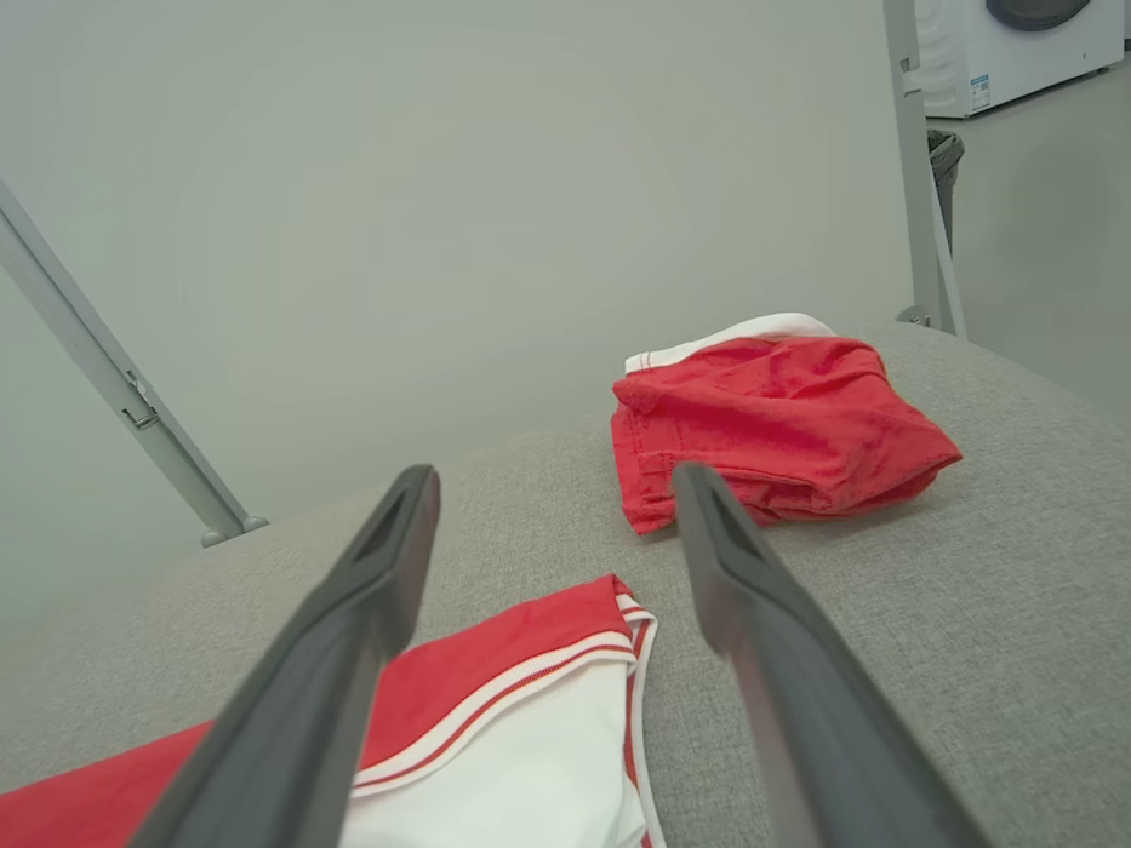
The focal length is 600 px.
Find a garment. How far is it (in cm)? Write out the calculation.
Pixel: (775, 407)
Edges: (612, 437), (911, 407)
Size in pixels = √((911 − 612)² + (437 − 407)²) = 301 px
Real size ≈ 14.6 cm
Distance from the camera = focal length × real size / size in pixels = 600 × 14.6 / 301 = 29.1 cm
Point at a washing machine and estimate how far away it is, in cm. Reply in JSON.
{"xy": [1001, 46], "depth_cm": 219.7}
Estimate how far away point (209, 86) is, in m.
0.599
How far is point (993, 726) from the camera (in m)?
0.185
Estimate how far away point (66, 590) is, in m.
0.914
